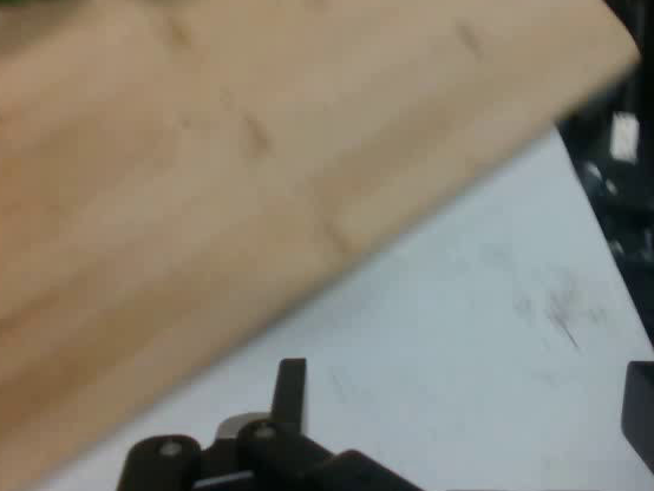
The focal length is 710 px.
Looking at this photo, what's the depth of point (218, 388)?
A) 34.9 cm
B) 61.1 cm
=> A
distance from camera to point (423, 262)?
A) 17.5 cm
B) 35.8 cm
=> B
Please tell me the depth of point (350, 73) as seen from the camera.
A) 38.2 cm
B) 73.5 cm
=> A
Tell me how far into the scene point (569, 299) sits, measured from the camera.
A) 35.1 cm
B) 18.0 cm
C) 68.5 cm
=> A
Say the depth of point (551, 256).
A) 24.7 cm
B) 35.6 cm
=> B
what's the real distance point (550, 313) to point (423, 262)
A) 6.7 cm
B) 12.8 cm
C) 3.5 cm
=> A
